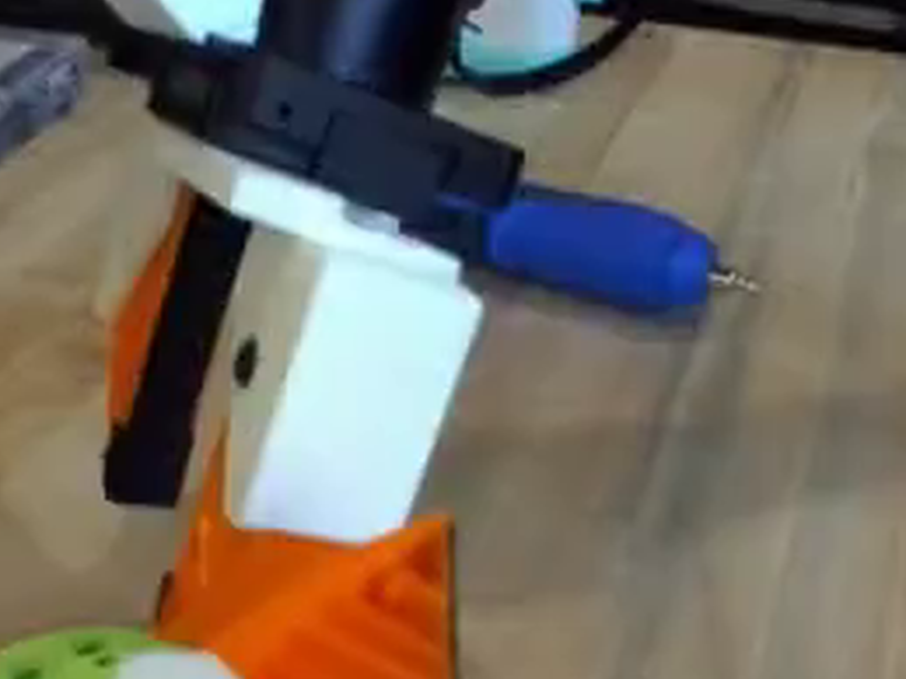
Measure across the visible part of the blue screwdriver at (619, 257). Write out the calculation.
Actual span ≈ 4.4 cm
Edge pixels: (608, 303), (633, 204)
Apparent span = √((633 − 608)² + (303 − 204)²) = 102 px
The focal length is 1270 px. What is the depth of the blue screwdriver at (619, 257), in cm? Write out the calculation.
Depth = focal length × actual span ÷ apparent span = 1270 × 4.4 ÷ 102 = 54.8 cm
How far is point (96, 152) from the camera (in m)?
0.719
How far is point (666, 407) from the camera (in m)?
0.523
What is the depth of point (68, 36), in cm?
76.8
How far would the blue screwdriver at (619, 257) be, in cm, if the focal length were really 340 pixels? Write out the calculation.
Depth = focal length × actual span ÷ apparent span = 340 × 4.4 ÷ 102 = 14.7 cm
